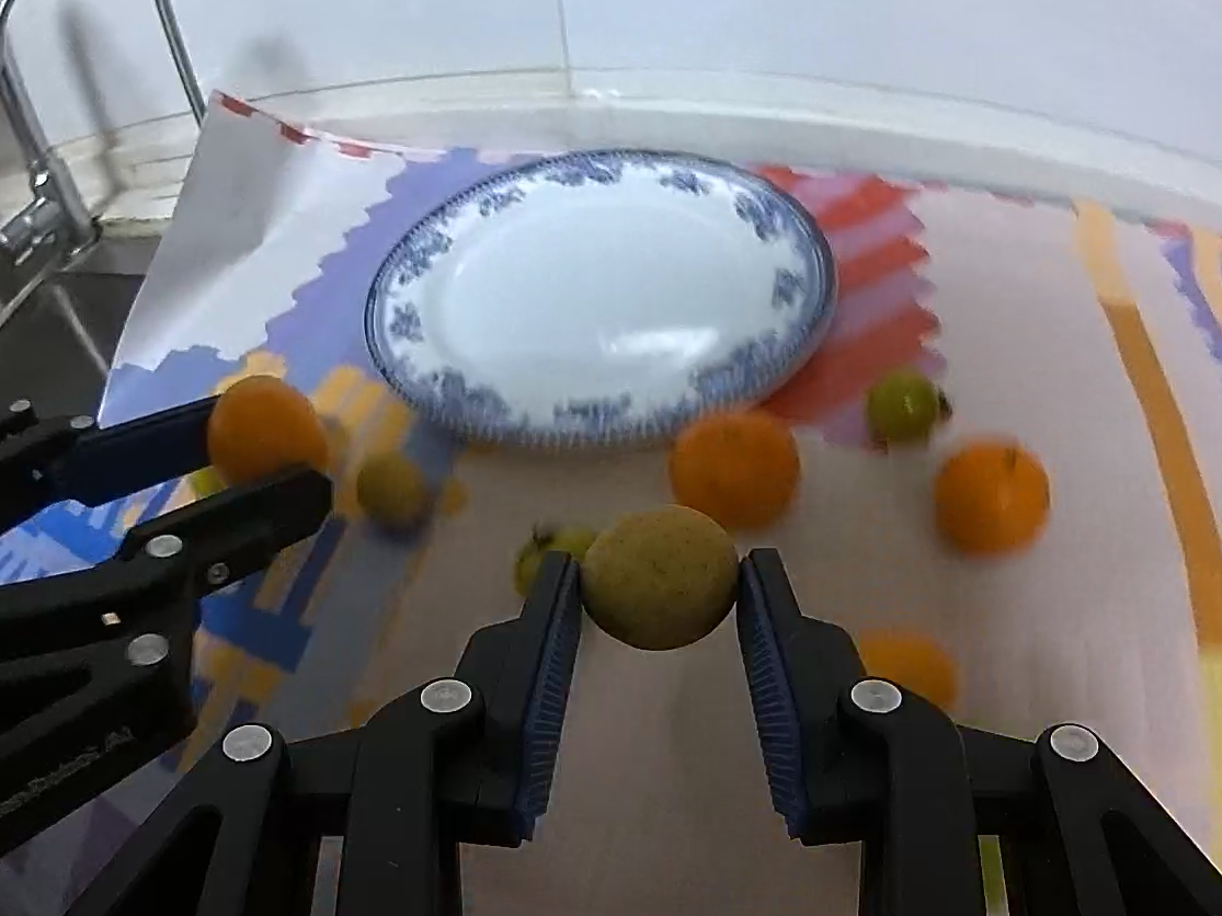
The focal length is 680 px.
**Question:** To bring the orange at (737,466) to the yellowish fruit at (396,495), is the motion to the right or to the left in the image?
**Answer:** left

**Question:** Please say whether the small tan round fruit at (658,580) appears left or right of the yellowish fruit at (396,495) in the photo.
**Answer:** right

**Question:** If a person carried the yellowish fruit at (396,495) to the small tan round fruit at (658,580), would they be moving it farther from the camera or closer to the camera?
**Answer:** closer

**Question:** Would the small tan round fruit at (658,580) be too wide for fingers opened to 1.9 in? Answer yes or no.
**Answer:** no

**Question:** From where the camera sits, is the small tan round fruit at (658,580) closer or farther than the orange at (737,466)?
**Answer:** closer

